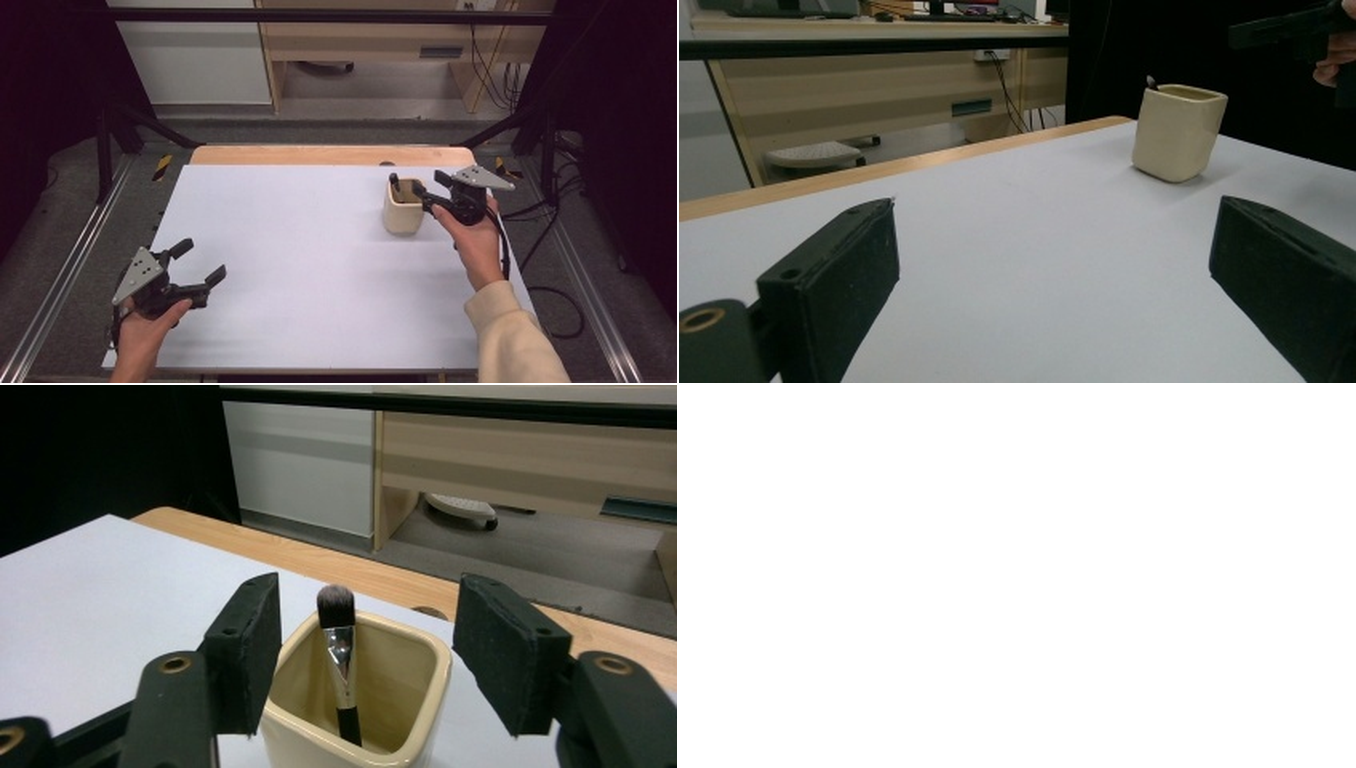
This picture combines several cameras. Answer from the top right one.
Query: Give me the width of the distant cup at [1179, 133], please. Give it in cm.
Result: 9.9 cm
